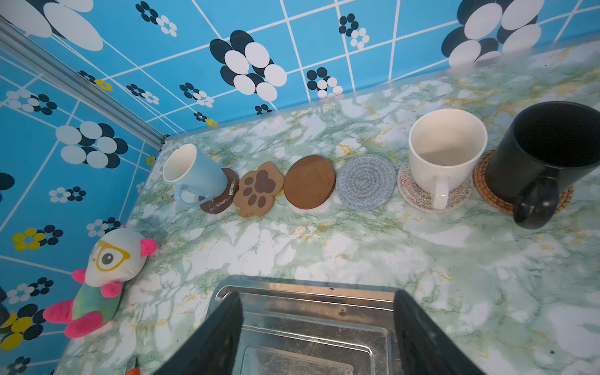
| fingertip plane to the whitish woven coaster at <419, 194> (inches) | 9.2 |
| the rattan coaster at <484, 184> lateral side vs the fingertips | right |
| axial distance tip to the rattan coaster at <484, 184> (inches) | 8.6 |
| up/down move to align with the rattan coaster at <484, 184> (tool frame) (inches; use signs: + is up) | -2.1 |
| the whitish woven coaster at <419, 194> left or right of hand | right |
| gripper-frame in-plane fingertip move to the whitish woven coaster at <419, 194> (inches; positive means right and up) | 6.7, -3.1 |
